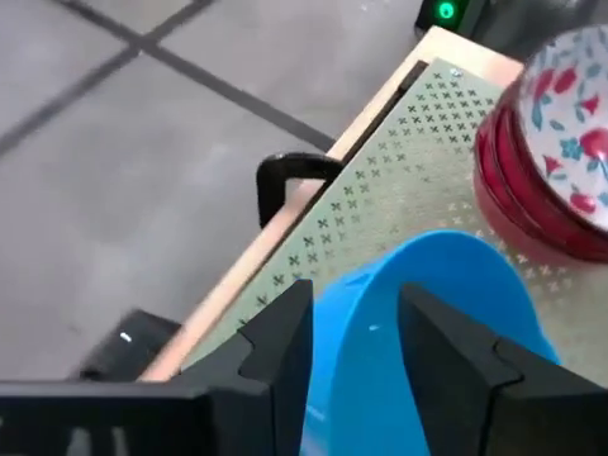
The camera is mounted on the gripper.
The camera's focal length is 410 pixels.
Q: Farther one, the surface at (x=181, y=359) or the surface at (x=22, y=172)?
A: the surface at (x=22, y=172)
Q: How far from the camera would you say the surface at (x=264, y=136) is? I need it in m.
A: 1.50 meters
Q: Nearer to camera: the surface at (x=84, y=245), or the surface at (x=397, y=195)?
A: the surface at (x=397, y=195)
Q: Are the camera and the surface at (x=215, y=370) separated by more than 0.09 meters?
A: no
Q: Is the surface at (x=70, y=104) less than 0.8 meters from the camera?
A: no
